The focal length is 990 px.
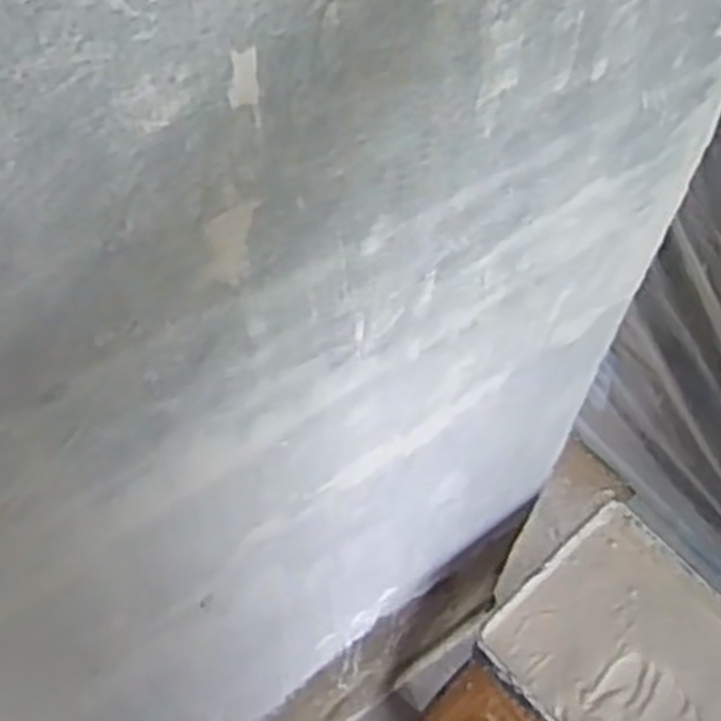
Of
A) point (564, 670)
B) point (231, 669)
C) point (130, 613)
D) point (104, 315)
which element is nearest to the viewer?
point (104, 315)

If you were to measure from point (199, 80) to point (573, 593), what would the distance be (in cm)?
93.3

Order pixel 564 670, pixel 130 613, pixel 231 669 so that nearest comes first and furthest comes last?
pixel 130 613
pixel 231 669
pixel 564 670

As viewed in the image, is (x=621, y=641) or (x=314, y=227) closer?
(x=314, y=227)

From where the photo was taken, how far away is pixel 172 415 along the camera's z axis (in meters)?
0.57

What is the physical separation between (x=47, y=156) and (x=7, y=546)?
26.0 centimetres

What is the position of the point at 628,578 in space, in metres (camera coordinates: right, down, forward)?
(0.329, 0.268, 1.216)

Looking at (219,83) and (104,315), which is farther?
(104,315)

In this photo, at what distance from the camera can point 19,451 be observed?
1.655 feet

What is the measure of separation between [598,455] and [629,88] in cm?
121.9

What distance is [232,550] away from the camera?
764 mm

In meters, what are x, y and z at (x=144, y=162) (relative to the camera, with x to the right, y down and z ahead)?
(-0.092, -0.085, 0.427)

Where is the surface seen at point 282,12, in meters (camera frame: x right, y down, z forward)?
(-0.033, -0.146, 0.419)

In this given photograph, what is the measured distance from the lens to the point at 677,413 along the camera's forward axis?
4.723ft

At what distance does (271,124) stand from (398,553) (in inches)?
27.65

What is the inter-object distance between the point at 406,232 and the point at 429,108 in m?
0.09

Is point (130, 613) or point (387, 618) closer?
point (130, 613)

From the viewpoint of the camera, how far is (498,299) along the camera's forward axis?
2.502 feet

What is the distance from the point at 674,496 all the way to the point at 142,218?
1.40 m

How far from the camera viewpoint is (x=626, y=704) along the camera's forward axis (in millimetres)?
1139

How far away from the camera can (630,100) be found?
680mm

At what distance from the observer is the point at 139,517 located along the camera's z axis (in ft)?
2.08

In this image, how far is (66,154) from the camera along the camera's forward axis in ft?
1.30
